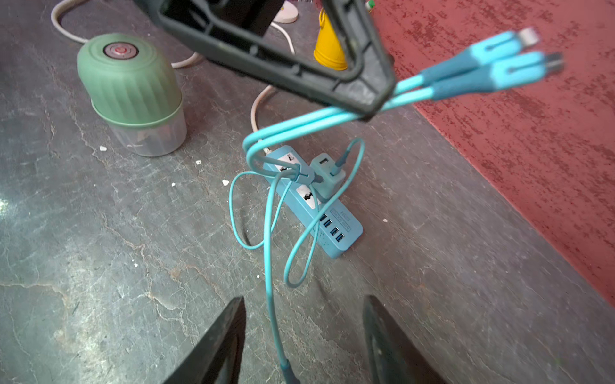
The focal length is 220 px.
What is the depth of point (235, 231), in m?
0.266
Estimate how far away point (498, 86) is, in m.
0.068
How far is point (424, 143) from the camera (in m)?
0.455
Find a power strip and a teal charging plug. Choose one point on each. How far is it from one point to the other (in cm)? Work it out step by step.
Power strip: at (340, 226), depth ≈ 27.2 cm
Teal charging plug: at (323, 163), depth ≈ 25.6 cm
Gap in the image plane ≈ 7.6 cm
Depth gap = 27.2 - 25.6 = 1.6 cm
Distance = √(gap in the image plane² + depth gap²) = √(7.6² + 1.6²) = 7.8 cm
